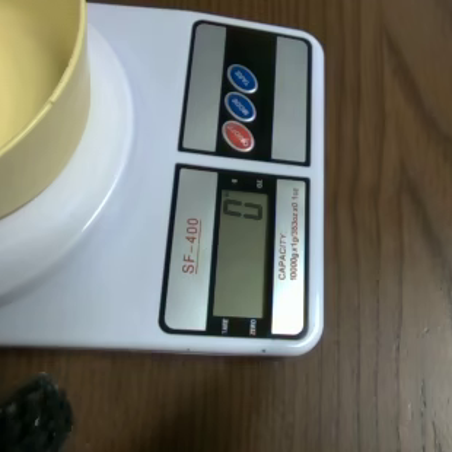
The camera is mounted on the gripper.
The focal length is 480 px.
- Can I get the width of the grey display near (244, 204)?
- approx. 1.8cm
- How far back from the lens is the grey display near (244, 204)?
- approx. 19.4cm
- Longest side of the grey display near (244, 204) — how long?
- approx. 5.1cm
